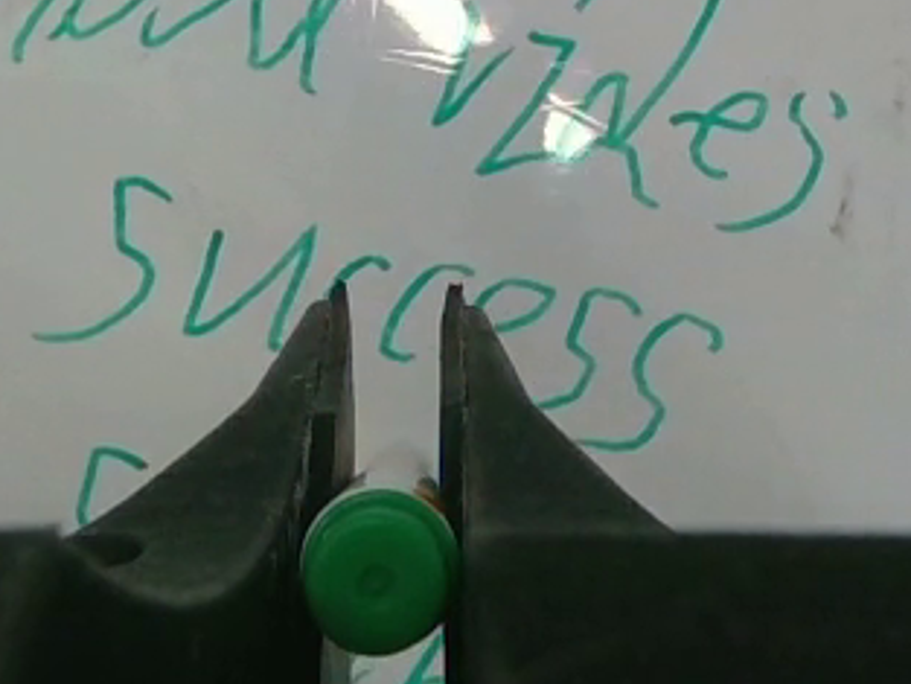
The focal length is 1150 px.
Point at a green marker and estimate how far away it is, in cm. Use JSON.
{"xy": [376, 545], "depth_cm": 7.5}
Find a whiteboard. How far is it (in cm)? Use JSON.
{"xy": [857, 225], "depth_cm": 28.5}
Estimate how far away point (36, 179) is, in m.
0.292
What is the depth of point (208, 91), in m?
0.290
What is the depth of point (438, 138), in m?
0.289
